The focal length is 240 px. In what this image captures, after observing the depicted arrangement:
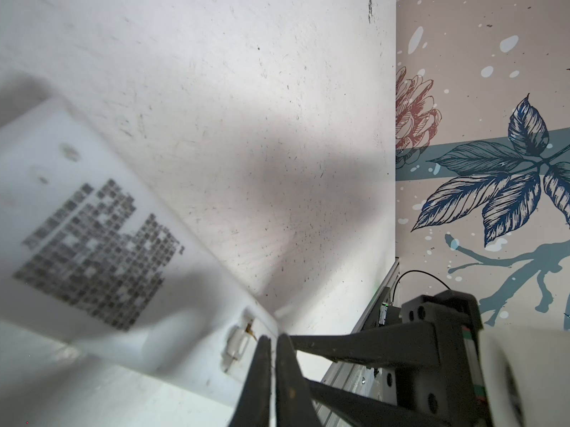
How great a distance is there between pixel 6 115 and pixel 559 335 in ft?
0.511

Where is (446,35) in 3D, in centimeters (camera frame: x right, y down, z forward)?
(42.2, -43.8, 64.2)

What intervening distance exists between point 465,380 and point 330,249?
0.165m

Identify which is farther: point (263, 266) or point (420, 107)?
point (420, 107)

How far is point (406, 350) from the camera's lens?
5.20 inches

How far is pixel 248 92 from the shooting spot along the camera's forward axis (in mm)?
148

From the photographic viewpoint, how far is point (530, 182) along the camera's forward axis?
1.899 ft

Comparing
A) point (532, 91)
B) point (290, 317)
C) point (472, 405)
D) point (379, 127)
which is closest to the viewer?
point (472, 405)

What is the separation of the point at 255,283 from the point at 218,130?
0.308ft

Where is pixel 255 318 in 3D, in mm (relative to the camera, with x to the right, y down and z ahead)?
(-16, 53, 130)

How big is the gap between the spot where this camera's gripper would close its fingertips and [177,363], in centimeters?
3.7

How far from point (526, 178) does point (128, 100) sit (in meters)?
0.789

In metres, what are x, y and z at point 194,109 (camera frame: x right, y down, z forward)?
(-0.044, -0.047, 0.114)

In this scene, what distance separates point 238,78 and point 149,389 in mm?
154

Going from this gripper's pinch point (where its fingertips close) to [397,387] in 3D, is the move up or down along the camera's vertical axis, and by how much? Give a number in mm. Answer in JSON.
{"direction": "down", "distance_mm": 54}

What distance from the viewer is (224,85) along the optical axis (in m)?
0.131

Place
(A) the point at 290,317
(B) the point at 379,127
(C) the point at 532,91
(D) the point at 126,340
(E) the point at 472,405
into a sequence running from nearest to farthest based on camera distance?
1. (D) the point at 126,340
2. (E) the point at 472,405
3. (A) the point at 290,317
4. (B) the point at 379,127
5. (C) the point at 532,91

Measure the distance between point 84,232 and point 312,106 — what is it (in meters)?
0.209

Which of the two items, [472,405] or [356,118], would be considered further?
[356,118]

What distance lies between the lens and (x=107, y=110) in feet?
0.272

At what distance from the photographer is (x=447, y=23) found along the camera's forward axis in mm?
639

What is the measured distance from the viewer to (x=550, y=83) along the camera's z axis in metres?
0.548

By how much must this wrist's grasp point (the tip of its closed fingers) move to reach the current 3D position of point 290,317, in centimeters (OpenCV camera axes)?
(0.9, 3.2, 10.8)

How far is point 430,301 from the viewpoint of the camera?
0.157 m

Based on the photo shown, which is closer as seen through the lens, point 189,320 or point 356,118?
point 189,320

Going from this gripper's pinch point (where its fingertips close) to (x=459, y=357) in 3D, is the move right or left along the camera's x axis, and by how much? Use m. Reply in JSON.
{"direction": "right", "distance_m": 0.093}

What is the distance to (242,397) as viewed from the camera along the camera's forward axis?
6.5 cm
